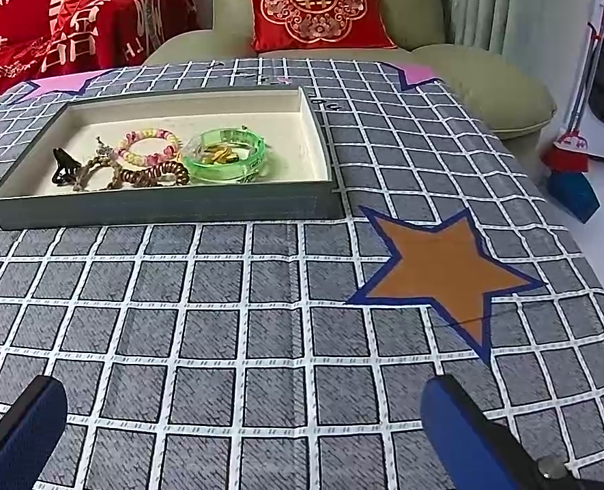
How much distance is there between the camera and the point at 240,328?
251 millimetres

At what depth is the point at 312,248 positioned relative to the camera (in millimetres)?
308

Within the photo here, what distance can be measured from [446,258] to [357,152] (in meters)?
0.159

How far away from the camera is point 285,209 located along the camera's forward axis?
0.323 meters

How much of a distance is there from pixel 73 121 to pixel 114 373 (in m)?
0.366

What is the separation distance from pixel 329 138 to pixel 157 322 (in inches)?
11.00

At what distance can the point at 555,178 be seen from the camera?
1478mm

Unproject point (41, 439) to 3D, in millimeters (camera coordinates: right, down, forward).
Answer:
(-60, 46, 77)

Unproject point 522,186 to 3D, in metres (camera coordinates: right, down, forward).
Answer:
(0.235, -0.063, 0.398)

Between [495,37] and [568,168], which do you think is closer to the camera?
[495,37]

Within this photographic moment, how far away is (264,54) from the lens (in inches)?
42.64

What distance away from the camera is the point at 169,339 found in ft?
0.789

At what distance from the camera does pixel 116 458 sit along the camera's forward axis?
0.589 ft

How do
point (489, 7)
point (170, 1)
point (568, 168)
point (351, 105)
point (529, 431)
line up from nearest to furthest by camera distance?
1. point (529, 431)
2. point (351, 105)
3. point (489, 7)
4. point (170, 1)
5. point (568, 168)

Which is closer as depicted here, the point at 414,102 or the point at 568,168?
the point at 414,102

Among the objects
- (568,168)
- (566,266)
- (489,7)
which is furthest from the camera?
(568,168)

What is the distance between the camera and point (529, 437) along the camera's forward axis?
20.2 cm

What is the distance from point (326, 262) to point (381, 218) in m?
0.073

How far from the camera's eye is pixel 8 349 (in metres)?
0.219

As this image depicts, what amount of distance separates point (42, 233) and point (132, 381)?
17.6cm

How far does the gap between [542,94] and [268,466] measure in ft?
3.284

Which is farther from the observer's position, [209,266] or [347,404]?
[209,266]

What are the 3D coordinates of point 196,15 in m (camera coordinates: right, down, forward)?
(-0.404, -0.957, 1.511)
